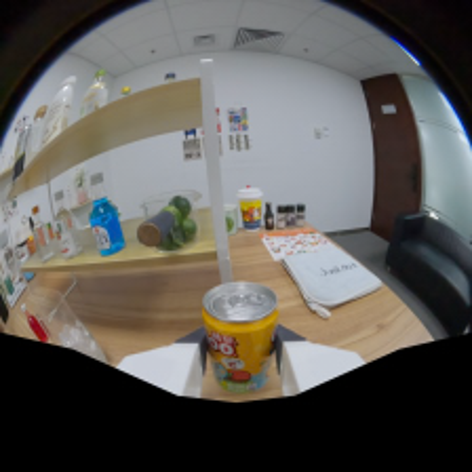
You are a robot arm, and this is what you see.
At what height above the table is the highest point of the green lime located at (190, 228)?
0.187 m
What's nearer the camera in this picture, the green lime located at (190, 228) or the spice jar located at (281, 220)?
The green lime
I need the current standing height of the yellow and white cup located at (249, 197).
0.146 m
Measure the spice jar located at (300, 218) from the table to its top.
0.075 m
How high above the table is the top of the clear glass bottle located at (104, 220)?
0.250 m
